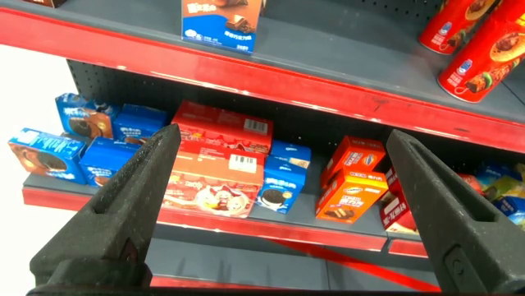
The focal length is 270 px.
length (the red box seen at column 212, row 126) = 9.1in
